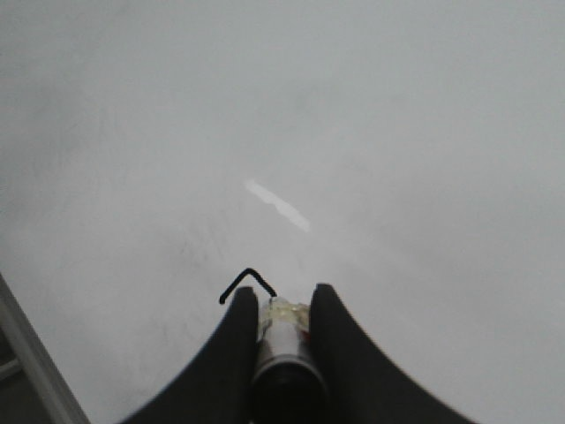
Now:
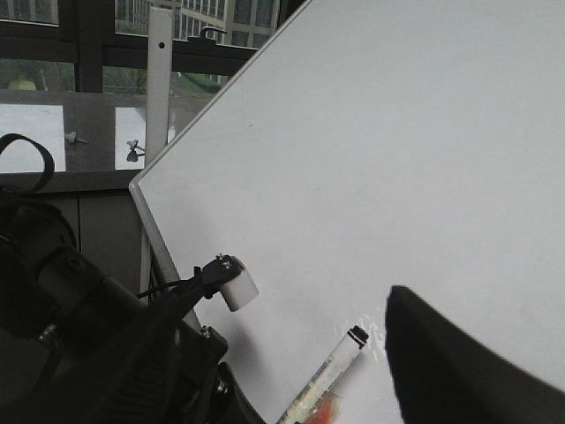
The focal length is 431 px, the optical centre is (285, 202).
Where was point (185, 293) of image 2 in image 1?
on the gripper
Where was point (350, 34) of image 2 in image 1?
out of view
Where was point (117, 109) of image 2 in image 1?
out of view
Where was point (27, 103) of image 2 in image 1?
out of view
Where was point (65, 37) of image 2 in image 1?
out of view
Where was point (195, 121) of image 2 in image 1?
out of view
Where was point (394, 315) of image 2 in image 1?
on the gripper
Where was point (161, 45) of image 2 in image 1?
out of view
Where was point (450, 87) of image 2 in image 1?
out of view
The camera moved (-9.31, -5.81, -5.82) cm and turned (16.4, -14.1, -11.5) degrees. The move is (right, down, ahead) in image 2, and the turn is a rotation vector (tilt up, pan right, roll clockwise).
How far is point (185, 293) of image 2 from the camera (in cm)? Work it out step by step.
Same point in image 1: it moves with the camera, so can't triangulate
Depth ≈ 27.7 cm
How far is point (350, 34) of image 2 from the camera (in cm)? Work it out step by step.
Same point in image 1: out of view, so can't triangulate
Depth ≈ 62.7 cm
